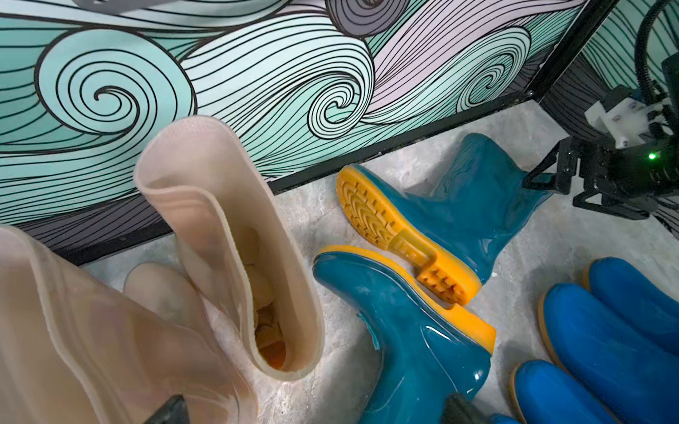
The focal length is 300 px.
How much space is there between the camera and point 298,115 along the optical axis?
0.454 metres

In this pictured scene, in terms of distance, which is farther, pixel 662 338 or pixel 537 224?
pixel 537 224

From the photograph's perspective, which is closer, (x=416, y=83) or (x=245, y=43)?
(x=245, y=43)

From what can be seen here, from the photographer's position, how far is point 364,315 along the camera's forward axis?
34.3 centimetres

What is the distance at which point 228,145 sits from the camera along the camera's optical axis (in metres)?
0.182

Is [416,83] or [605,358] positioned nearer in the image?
[605,358]

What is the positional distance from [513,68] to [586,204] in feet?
1.037

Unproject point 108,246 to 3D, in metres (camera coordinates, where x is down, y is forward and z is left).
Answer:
(0.049, 0.426, 0.354)

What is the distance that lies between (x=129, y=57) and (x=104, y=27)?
0.029m

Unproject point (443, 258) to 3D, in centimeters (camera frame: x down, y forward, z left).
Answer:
(5.7, 39.0, -13.1)

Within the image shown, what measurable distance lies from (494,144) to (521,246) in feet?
0.516

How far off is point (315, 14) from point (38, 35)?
26.3 centimetres

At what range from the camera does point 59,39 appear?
0.253 m

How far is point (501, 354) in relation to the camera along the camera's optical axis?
1.326ft

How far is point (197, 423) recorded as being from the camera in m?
0.195

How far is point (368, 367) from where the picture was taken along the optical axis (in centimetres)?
37.4

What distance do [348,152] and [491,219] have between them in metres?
0.265

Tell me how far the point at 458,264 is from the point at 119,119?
436 millimetres

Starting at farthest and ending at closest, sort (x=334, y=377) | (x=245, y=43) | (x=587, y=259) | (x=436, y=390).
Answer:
(x=587, y=259) > (x=334, y=377) > (x=245, y=43) > (x=436, y=390)

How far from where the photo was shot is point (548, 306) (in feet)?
1.355

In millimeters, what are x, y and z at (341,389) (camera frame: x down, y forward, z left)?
(206, 357, -2)

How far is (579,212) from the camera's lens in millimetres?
535

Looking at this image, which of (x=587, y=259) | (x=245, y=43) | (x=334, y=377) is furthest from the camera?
(x=587, y=259)
